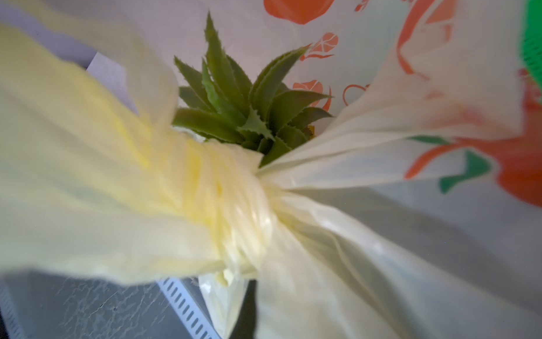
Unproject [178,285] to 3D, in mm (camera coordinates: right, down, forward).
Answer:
(-156, 180, 333)

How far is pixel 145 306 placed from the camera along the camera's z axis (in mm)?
349

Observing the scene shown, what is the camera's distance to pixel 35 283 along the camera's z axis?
0.435m

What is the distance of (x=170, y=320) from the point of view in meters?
0.332

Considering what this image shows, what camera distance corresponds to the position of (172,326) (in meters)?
0.330

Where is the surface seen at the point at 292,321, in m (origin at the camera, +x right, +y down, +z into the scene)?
(0.007, 0.045, 0.066)

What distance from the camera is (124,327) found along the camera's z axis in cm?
35.8

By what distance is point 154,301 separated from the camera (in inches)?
13.57

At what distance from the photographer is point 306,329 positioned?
7.0 centimetres

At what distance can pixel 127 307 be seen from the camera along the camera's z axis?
0.360m

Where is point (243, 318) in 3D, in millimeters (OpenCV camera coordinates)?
(-9, 43, 63)

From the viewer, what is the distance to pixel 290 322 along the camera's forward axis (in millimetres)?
64
